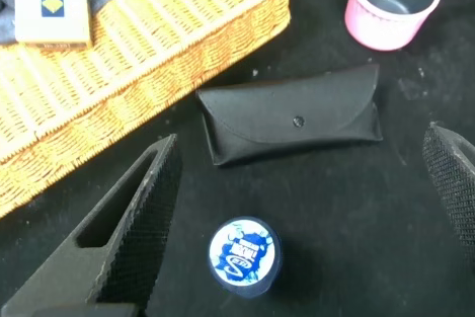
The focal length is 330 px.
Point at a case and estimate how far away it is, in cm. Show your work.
Pixel: (293, 128)
Edges: (207, 128), (375, 102)
Size in the image = sqrt((375 - 207)^2 + (128 - 102)^2) = 170 px
Physical size ≈ 15.8 cm
Depth = focal length * physical size / size in the image = 330 * 15.8 / 170 = 30.7 cm
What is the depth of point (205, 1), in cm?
36.7
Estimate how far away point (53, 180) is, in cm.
29.7
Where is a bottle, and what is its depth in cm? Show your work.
Pixel: (244, 257)
Edges: (226, 288), (264, 222)
Size in the image = sqrt((264 - 226)^2 + (288 - 222)^2) = 76 px
Physical size ≈ 4.6 cm
Depth = focal length * physical size / size in the image = 330 * 4.6 / 76 = 20.0 cm
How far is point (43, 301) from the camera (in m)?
0.06
